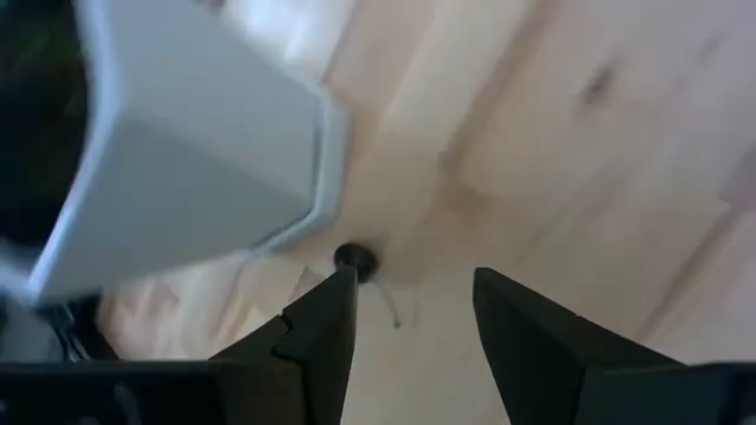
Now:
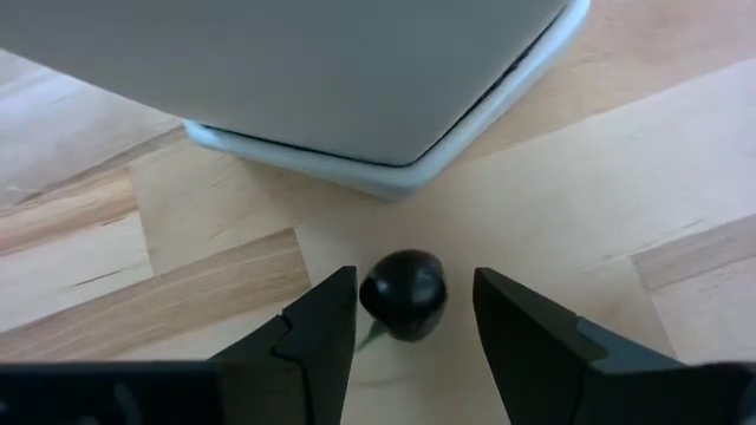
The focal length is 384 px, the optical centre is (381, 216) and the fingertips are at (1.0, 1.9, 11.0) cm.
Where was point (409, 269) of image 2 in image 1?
[349, 251]
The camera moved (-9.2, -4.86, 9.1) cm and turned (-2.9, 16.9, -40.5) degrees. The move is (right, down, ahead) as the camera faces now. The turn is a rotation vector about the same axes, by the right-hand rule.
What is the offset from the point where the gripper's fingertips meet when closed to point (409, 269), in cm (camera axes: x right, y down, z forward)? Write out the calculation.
Same point in image 1: (349, 251)
Lens distortion: small
With the camera's turn undone = (349, 251) rotated by (2.9, -16.9, 40.5) degrees = (229, 163)
Shift in x = 229 - 409 = -180 px
Pixels from centre = 229 - 381 = -152 px
Depth = (focal length × move right - pixels from centre × move ahead) / shift = (384 × (-9.2) - (-152) × 9.1) / (-180) = (-3532.8 - (-1383.2)) / (-180) = -2149.6 / (-180) = 11.9 cm
Right of the camera = (x - centre x) × depth / focal length = (409 - 381) × 11.9 / 384 = 0.9 cm
Down from the camera = (y - centre y) × depth / focal length = (269 - 216) × 11.9 / 384 = 1.6 cm
Offset = (right, down, depth) - fingertips = (0.9, 1.6, 11.9) - (1.0, 1.9, 11.0) = (-0.1, -0.3, 0.9) cm
Between the fingers? maybe
